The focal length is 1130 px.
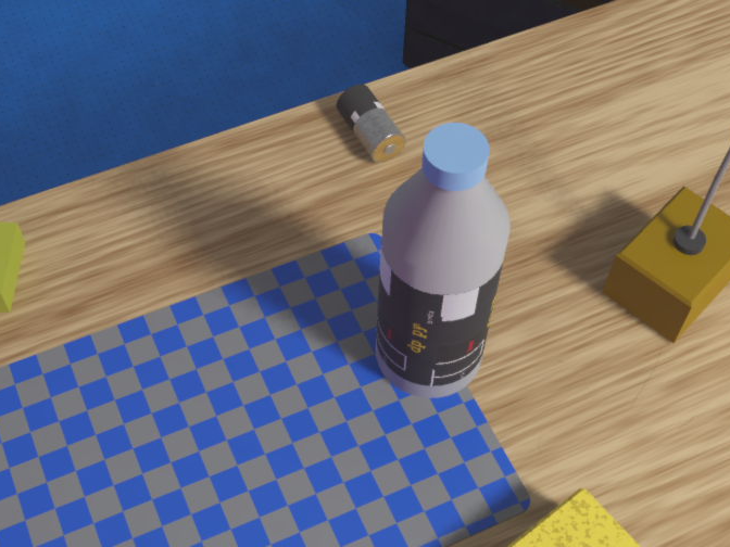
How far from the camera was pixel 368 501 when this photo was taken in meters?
0.620

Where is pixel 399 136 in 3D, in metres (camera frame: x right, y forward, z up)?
(0.022, 0.738, 0.090)

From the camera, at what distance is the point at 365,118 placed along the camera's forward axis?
2.434ft

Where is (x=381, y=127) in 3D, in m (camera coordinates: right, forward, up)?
(0.011, 0.736, 0.095)

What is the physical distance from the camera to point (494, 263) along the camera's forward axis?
557 mm

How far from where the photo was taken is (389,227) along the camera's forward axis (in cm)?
55.6

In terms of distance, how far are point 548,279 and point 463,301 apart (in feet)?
0.492

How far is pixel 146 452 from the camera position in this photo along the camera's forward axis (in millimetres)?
633

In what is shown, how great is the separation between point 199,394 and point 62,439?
81 mm

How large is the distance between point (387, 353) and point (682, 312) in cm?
17.2

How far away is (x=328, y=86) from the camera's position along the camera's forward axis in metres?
2.031

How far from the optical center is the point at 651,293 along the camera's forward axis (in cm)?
66.3

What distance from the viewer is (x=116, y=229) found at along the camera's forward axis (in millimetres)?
719

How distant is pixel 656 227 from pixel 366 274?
0.177 meters

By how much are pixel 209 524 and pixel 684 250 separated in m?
0.313

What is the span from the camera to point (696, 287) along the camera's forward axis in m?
0.650

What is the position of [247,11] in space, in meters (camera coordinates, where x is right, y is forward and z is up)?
(-0.223, 2.132, 0.496)
